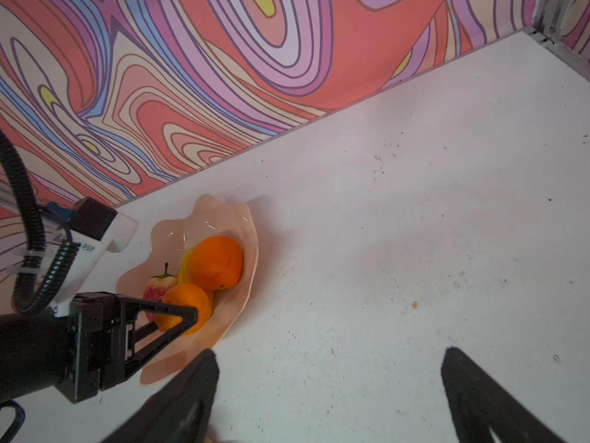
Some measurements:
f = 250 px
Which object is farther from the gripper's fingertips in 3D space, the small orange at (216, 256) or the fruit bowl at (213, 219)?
the fruit bowl
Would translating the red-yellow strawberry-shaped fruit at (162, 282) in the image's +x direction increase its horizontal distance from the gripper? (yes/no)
no
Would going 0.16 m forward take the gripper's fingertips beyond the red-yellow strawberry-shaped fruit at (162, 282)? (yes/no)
no
